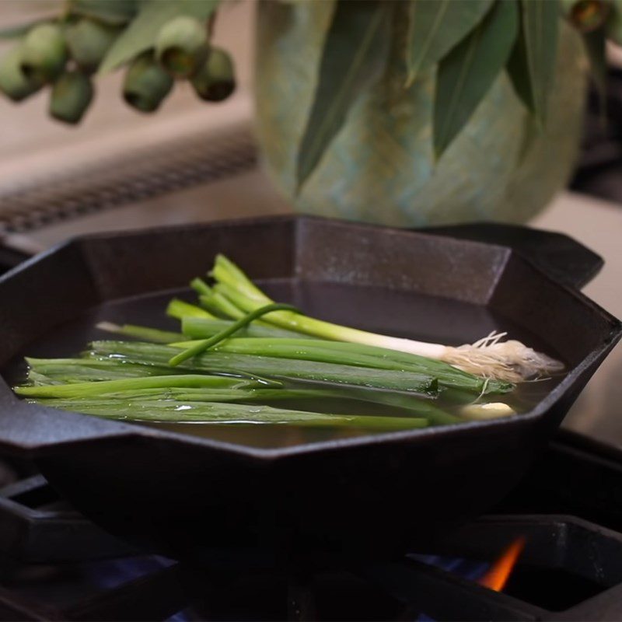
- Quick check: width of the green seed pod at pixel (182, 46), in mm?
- 26 millimeters
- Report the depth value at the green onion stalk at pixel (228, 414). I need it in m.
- 0.64 meters
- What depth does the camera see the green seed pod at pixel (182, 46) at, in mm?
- 805 millimeters
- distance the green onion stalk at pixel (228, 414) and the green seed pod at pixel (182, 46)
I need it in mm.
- 242 millimeters
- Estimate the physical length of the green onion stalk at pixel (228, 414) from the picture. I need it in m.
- 0.15 meters
